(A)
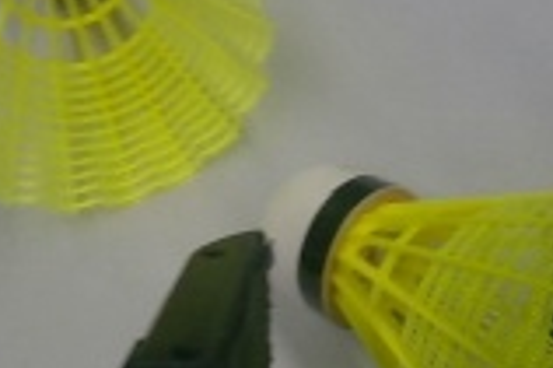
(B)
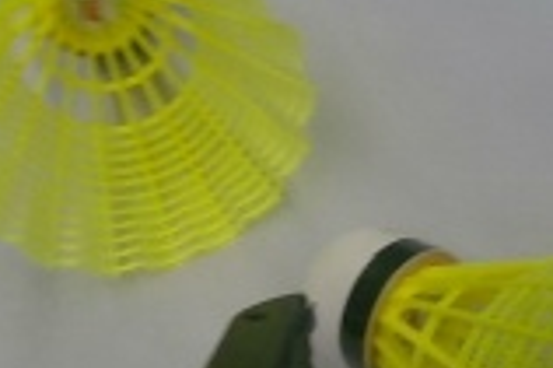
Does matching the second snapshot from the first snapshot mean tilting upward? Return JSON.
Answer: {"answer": "yes"}
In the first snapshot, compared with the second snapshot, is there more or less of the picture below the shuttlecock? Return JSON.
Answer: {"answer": "more"}
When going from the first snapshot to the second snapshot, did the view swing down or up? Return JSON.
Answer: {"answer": "up"}
